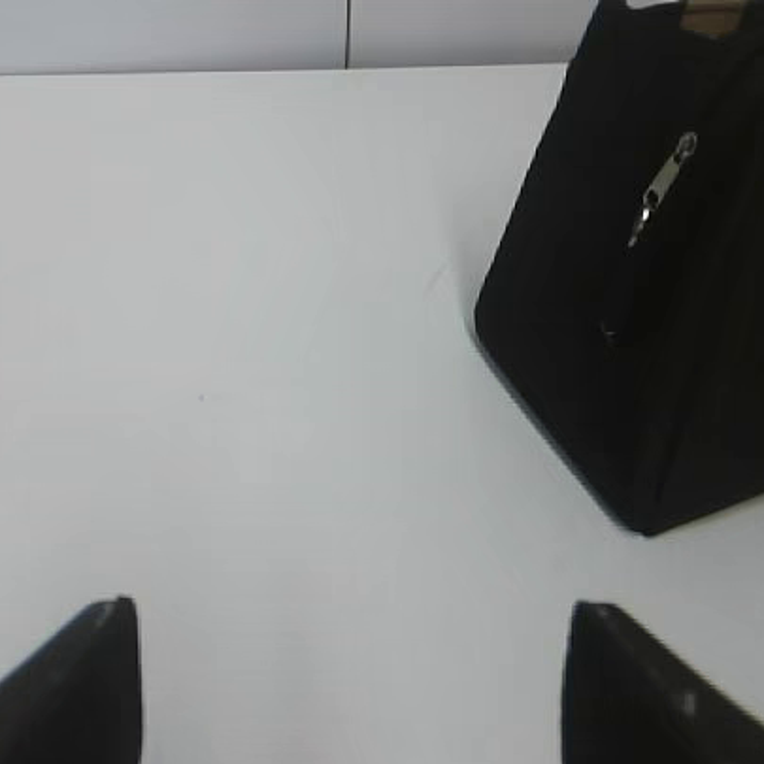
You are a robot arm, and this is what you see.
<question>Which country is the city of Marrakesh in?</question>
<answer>Marrakesh is in Morocco.</answer>
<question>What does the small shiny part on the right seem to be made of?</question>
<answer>It seems to be made of metal.</answer>
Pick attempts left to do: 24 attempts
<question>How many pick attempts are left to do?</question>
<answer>24 attempts</answer>
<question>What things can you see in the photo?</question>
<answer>There is a black bag-like object with a zipper pull, a white surface, and two dark gripper fingers.</answer>
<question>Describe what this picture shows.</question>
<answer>A black bag-like object with a silvery zipper pull stands on the right side of a mostly empty white surface, with two dark gripper tips at the bottom.</answer>
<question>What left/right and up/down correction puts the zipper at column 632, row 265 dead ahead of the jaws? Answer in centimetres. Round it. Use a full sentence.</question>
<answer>In the wrist camera view, aligning the jaws with the zipper at column 632, row 265 takes a move of 11 cm to the right and 1 cm up.</answer>
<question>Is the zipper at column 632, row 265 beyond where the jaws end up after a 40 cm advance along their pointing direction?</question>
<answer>No</answer>
